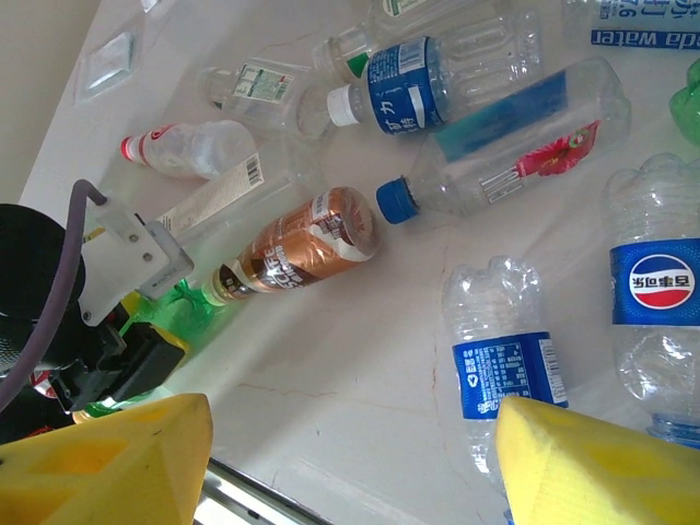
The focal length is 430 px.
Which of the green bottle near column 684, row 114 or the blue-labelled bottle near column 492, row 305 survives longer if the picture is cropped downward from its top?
The blue-labelled bottle

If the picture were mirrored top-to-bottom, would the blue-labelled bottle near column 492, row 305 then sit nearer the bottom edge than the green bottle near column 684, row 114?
No

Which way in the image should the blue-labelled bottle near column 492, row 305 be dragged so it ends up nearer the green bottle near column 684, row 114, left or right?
Right

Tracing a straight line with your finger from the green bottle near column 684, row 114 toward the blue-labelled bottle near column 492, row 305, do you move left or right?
Left

